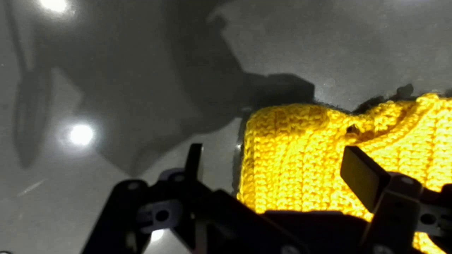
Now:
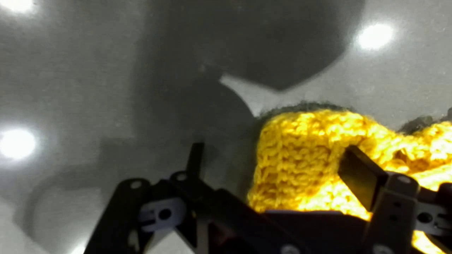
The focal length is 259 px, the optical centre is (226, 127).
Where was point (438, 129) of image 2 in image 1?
[382, 107]
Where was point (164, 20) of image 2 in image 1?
[172, 55]
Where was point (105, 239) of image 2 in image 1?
on the gripper
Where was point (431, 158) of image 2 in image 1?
[375, 130]
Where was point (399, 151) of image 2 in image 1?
[351, 127]
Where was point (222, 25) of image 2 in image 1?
[212, 52]
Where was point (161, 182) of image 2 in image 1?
on the gripper
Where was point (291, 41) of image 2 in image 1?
[263, 55]
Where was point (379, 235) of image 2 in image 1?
on the gripper
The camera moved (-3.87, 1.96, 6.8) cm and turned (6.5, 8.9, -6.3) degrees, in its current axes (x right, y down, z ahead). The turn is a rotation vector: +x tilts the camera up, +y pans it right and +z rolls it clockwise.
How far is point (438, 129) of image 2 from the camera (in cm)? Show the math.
In image 1: (382, 107)
Lens distortion: small
Corrected for the turn = (382, 107) rotated by (-6.5, -8.9, 6.3) degrees = (331, 151)
Shift in x = 331 − 438 = -107 px
Pixels from centre = 331 − 226 = 105 px
Depth = (focal length × move right − pixels from centre × move ahead) ÷ shift = (259 × (-3.87) − 105 × 6.8) ÷ (-107) = (-1002.33 − 714) ÷ (-107) = -1716.33 ÷ (-107) = 16.0 cm
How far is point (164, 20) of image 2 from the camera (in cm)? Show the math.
In image 1: (172, 55)
Lens distortion: small
Corrected for the turn = (172, 55) rotated by (-6.5, -8.9, 6.3) degrees = (137, 76)
Shift in y = 76 − 20 = 56 px
Pixels from centre = 76 − 127 = -51 px
Depth = (focal length × move down − pixels from centre × move ahead) ÷ shift = (259 × 1.96 − (-51) × 6.8) ÷ 56 = (507.64 − (-346.8)) ÷ 56 = 854.44 ÷ 56 = 15.3 cm
